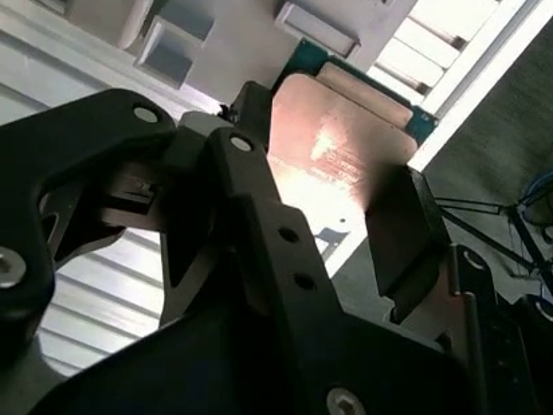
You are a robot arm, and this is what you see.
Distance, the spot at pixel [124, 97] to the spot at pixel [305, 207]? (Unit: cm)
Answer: 6.7
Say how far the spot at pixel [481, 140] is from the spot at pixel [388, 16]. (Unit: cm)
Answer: 109.1
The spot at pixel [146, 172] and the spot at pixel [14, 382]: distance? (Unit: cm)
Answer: 4.7
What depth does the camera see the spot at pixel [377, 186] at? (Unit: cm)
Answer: 15.2
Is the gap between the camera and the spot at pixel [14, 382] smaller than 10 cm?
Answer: yes
